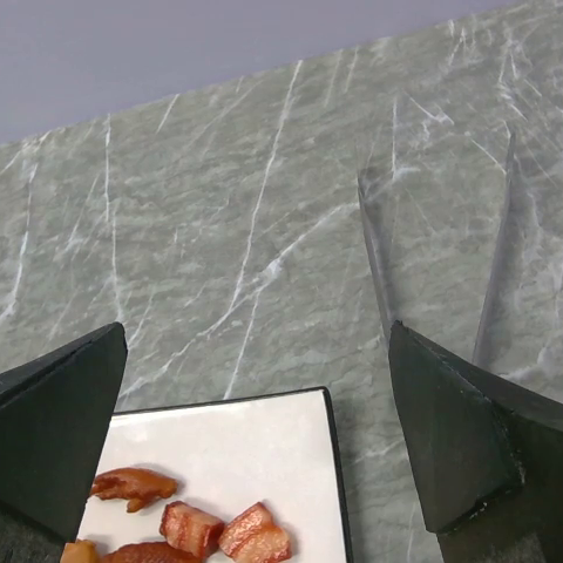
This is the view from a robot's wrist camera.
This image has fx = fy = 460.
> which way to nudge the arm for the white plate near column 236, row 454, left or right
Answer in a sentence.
To center on the white plate, the arm must translate left.
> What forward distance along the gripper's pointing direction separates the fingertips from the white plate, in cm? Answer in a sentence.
Along the gripper's pointing direction, the white plate lies ahead of the fingertips by 2.2 cm.
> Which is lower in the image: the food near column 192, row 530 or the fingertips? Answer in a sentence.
The food near column 192, row 530 is lower in the image.
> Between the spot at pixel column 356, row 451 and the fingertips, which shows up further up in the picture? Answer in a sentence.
The fingertips are further up in the picture.
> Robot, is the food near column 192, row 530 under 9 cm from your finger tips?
no
